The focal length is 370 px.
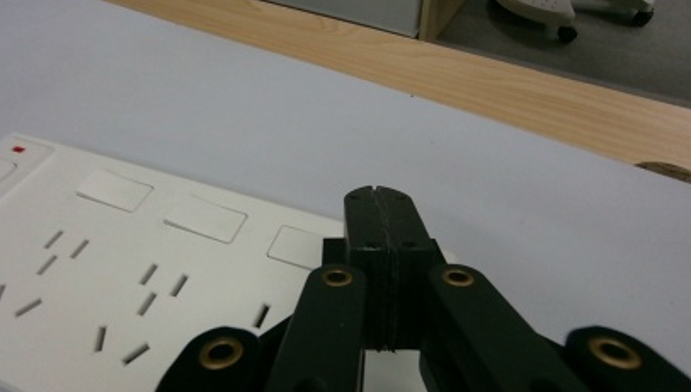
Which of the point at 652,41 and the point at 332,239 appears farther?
the point at 652,41

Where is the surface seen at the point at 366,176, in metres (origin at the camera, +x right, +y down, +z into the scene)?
(0.011, -0.010, 0.185)

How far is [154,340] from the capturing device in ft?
0.37

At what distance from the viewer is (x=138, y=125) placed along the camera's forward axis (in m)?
0.21

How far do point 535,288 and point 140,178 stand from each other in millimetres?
167

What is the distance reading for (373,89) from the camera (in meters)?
0.23

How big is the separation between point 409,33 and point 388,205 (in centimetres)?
137.5

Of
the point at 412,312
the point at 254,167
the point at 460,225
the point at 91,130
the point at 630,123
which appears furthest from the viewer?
the point at 630,123

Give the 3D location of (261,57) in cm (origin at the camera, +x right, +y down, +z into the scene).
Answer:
(-5.8, -9.6, 25.5)

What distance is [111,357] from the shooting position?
0.11 meters

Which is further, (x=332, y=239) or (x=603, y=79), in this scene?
(x=603, y=79)

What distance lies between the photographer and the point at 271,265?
127mm

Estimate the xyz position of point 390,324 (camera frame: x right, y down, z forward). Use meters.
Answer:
(0.010, 0.028, 0.080)

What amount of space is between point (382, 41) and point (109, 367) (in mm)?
281

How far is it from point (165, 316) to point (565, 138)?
0.767 ft

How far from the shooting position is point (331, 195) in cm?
17.8

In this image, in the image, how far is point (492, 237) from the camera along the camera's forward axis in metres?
0.16

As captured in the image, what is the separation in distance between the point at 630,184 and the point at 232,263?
18.3 cm

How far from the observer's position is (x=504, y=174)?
0.18 meters

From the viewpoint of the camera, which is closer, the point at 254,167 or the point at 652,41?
the point at 254,167

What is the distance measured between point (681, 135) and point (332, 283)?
0.27 m

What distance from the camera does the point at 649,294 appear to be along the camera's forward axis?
14.3 centimetres

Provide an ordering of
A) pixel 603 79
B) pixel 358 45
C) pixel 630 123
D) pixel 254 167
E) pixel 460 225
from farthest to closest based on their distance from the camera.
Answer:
pixel 603 79 > pixel 358 45 > pixel 630 123 > pixel 254 167 > pixel 460 225
